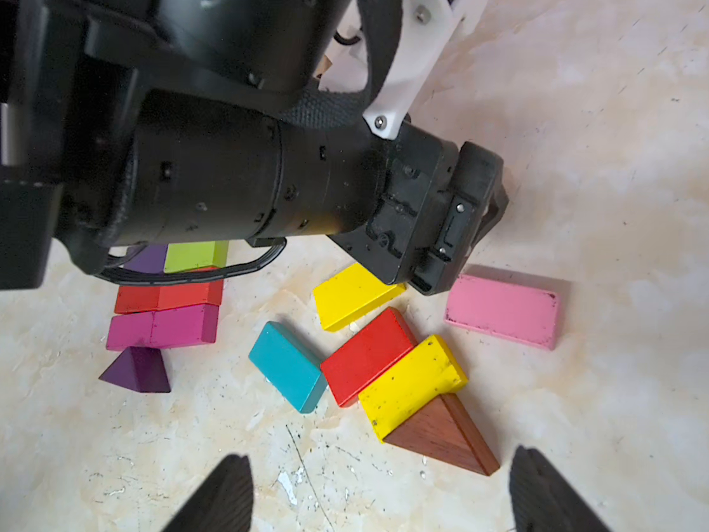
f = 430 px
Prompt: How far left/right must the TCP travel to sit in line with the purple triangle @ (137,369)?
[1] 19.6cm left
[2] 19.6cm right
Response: [1]

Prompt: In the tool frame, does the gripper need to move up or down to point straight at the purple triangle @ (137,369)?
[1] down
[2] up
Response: [1]

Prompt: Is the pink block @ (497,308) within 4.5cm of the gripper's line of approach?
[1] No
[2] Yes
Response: [1]

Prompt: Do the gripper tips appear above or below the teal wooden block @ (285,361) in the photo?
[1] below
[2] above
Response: [1]

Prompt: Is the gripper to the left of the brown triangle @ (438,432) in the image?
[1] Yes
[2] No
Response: [1]

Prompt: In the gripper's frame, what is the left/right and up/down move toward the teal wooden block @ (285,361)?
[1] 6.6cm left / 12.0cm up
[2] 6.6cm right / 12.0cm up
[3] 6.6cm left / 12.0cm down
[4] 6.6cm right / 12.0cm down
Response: [3]

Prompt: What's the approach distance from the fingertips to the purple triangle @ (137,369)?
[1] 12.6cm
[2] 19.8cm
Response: [2]

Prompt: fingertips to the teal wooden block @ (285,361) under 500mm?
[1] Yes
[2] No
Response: [1]

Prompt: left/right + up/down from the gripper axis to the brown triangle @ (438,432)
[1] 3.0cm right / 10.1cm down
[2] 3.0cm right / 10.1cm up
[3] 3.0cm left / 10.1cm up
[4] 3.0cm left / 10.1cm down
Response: [1]

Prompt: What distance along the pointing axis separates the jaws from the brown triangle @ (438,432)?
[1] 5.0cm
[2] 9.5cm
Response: [2]

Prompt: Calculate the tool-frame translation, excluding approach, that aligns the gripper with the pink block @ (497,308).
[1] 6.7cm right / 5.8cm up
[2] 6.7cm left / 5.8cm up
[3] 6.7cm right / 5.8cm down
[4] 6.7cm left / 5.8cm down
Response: [3]

